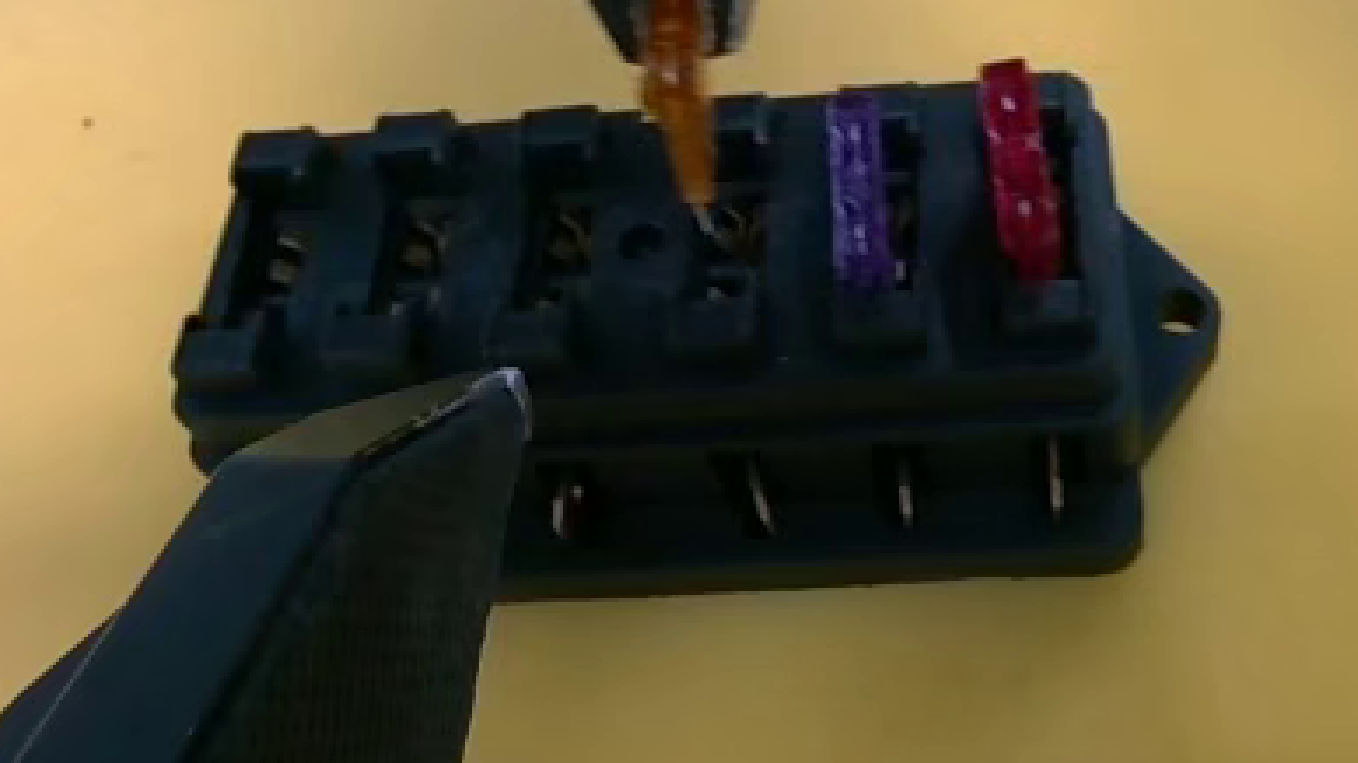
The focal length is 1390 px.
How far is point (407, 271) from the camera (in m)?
0.140
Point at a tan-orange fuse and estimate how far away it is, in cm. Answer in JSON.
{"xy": [673, 96], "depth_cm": 11.8}
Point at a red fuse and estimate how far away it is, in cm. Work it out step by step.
Location: (1023, 190)
Edges: (1001, 61), (1038, 282)
Size in pixels = √((1038 − 1001)² + (282 − 61)²) = 224 px
Real size ≈ 2.1 cm
Depth = focal length × real size ÷ size in pixels = 1390 × 2.1 ÷ 224 = 13.0 cm
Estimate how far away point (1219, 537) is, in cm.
13.7
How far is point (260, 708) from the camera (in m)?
0.062
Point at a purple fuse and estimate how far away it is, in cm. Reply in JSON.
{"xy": [852, 113], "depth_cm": 13.0}
